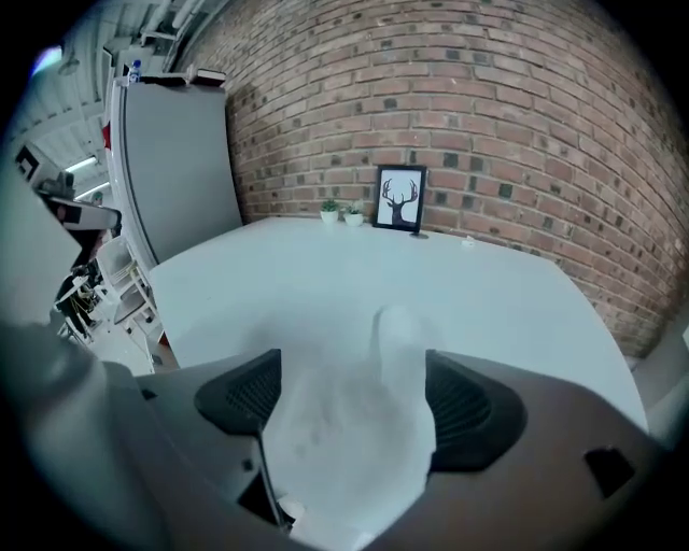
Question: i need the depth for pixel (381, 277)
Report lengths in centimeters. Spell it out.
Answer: twenty-nine centimetres

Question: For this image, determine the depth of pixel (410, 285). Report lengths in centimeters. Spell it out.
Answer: twenty-six centimetres

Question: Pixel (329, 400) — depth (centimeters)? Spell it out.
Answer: thirteen centimetres

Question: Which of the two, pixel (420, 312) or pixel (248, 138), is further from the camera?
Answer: pixel (248, 138)

